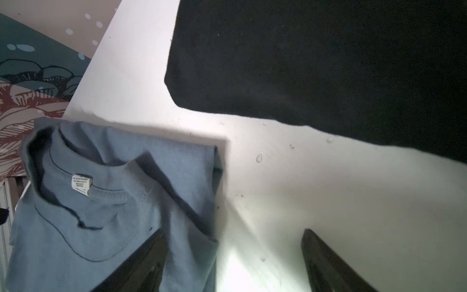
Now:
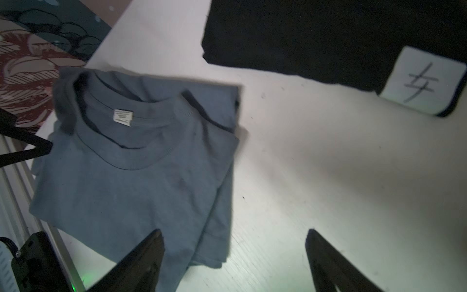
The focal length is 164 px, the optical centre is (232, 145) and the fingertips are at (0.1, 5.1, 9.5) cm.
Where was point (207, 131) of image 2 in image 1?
[169, 223]
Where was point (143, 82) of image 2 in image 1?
[107, 135]
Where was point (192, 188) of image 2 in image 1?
out of view
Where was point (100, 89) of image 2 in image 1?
[59, 148]
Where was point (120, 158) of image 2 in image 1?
[78, 240]
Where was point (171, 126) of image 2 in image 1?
[127, 206]
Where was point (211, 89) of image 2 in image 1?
[178, 151]
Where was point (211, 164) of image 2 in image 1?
[177, 282]
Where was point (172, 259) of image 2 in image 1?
out of view
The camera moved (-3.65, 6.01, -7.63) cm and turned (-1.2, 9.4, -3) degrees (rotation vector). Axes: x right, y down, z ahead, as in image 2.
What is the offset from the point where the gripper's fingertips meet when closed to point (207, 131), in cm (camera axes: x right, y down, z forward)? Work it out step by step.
In image 1: (169, 223)
Lens distortion: small
Corrected for the turn = (169, 223) rotated by (1.2, -9.4, 3) degrees = (132, 221)
Shift in y = 221 - 131 = 90 px
Pixels from centre = 221 - 145 = 76 px
Depth = (focal length * move down - pixels from centre * move ahead) / shift = (164 * 6.01 - 76 * (-7.63)) / 90 = (985.64 - (-579.88)) / 90 = 1565.52 / 90 = 17.4 cm
Right of the camera = (x - centre x) * depth / focal length = (207 - 232) * 17.4 / 164 = -2.7 cm
Down from the camera = (y - centre y) * depth / focal length = (131 - 145) * 17.4 / 164 = -1.5 cm
Offset = (right, down, depth) - fingertips = (-2.7, -1.5, 17.4) - (0.1, 5.1, 9.5) = (-2.8, -6.6, 7.9) cm
Between the fingers? no
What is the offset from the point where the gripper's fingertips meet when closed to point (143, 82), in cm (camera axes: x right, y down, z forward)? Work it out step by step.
In image 1: (107, 135)
Lens distortion: small
Corrected for the turn = (107, 135) rotated by (1.2, -9.4, 3) degrees = (59, 121)
Shift in x = 59 - 143 = -84 px
Pixels from centre = 59 - 232 = -173 px
Depth = (focal length * move right - pixels from centre * move ahead) / shift = (164 * (-3.65) - (-173) * (-7.63)) / (-84) = (-598.6 - 1319.99) / (-84) = -1918.59 / (-84) = 22.8 cm
Right of the camera ~ -12.4 cm
Down from the camera ~ -8.2 cm
Offset = (right, down, depth) - fingertips = (-12.4, -8.2, 22.8) - (0.1, 5.1, 9.5) = (-12.5, -13.3, 13.3) cm
Between the fingers? no
